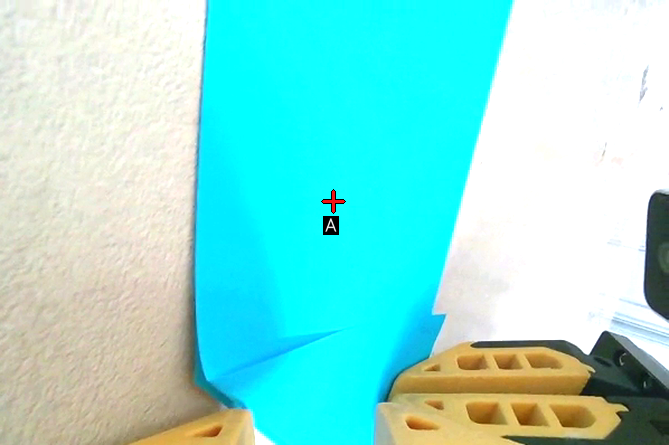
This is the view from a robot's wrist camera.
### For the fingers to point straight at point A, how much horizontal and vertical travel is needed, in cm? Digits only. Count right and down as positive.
[1, -4]

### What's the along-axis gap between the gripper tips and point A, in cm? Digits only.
3

